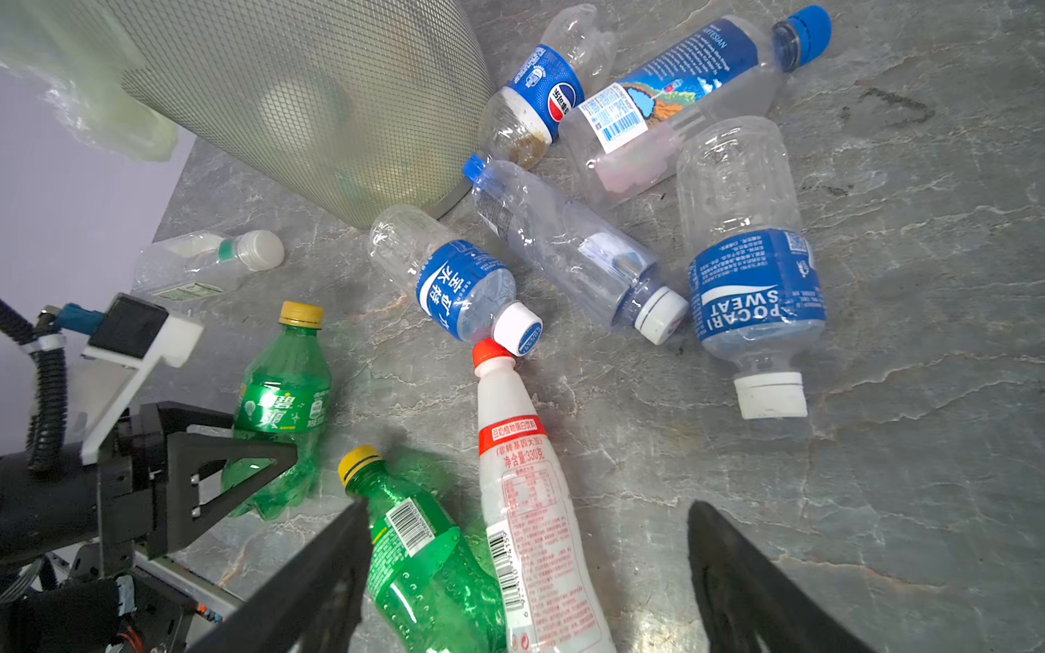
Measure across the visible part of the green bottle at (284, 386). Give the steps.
True size ≈ 17.0 cm
Edges: (266, 520), (296, 302)
Apparent size = sqrt((296 - 266)^2 + (520 - 302)^2) = 220 px
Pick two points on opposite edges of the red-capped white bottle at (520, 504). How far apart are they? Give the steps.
True size ≈ 5.1 cm
Edges: (483, 516), (568, 491)
Apparent size = sqrt((568 - 483)^2 + (516 - 491)^2) = 89 px
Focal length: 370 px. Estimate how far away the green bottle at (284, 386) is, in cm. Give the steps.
Distance = focal length * true size / apparent size = 370 * 17.0 / 220 = 28.6 cm
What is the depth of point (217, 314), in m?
0.45
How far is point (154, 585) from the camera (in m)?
0.35
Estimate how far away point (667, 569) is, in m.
0.22
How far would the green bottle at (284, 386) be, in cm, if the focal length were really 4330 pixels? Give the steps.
Distance = focal length * true size / apparent size = 4330 * 17.0 / 220 = 334.6 cm
